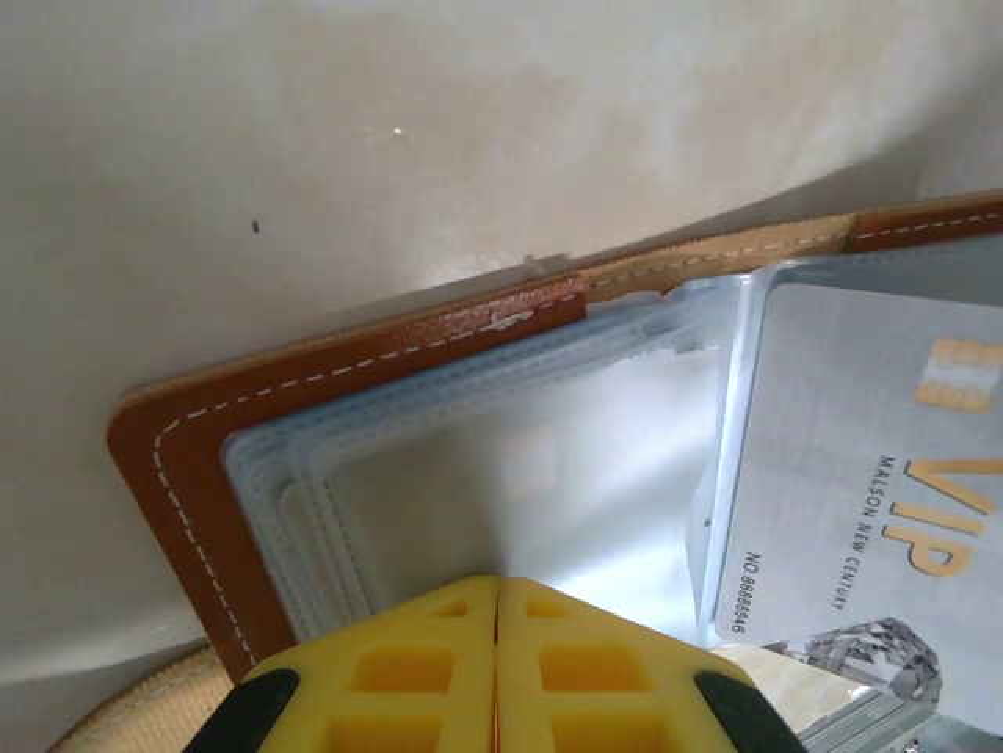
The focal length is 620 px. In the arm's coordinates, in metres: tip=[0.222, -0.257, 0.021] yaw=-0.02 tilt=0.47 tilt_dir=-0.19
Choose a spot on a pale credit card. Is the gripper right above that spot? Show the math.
Pale credit card: at (865, 556)
Going straight down, the gripper lands at: (471, 565)
Gap right in the image ≈ 0.057 m
Gap up in the image ≈ 0.004 m
Image right, in the arm's axes = (cos(yaw), sin(yaw)) = (cos(-0.02), sin(-0.02)) = (1.000, -0.020)
Image up, in the arm's axes = (-sin(yaw), cos(yaw)) = (0.020, 1.000)
Move = gap right · image right + gap up · image up = 0.057 · (1.000, -0.020) + 0.004 · (0.020, 1.000) = (0.057, 0.003) m
Target = tip + move = (0.222, -0.257) + (0.057, 0.003) = (0.279, -0.254) m
Distance to move = √(0.057² + 0.003²) = 0.057 m
Lined up (within 0.02 m)? 0.057 ≥ 0.02, so no
